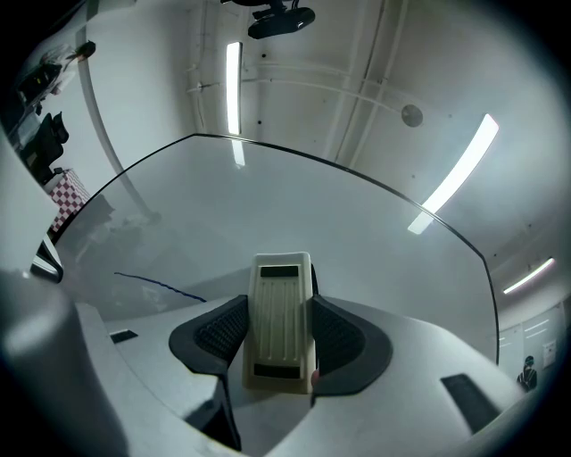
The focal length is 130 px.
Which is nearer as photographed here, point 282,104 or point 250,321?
point 250,321

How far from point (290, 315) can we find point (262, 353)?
0.04 meters

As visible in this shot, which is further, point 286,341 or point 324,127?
point 324,127

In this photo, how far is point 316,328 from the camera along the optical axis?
8.3 cm

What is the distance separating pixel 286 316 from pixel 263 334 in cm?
2.4

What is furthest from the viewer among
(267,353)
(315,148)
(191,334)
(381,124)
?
(315,148)

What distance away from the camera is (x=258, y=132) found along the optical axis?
213.9 centimetres

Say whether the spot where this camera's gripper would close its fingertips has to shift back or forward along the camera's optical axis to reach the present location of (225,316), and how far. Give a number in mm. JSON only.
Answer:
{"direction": "back", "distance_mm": 37}

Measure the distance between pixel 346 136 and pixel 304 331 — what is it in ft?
6.91

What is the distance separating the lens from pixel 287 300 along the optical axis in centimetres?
9.4

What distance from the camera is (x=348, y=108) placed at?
4.073 ft

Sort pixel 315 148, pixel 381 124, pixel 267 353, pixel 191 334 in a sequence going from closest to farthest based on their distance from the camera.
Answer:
pixel 191 334
pixel 267 353
pixel 381 124
pixel 315 148

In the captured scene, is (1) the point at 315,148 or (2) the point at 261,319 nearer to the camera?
(2) the point at 261,319

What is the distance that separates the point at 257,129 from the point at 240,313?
278.3 cm

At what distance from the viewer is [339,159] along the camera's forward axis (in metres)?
1.81

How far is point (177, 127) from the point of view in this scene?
1.78 metres

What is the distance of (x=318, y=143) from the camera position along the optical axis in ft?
5.99

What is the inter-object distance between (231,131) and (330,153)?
4.882 ft

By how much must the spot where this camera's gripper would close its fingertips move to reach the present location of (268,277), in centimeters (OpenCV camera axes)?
(-0.7, -1.5, -0.6)

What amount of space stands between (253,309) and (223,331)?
31 millimetres

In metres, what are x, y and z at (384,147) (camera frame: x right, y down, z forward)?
(1.319, -1.072, 1.389)

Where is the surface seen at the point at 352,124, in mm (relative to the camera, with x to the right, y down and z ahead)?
(856, -1324, 1358)

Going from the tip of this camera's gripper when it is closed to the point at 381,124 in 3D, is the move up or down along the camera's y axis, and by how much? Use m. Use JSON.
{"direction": "up", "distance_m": 1.342}

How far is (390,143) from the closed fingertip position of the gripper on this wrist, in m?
2.16

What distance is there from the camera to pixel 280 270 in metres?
0.10

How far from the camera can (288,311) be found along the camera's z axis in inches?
3.61

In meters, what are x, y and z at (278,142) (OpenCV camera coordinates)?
(-0.121, -1.530, 2.153)
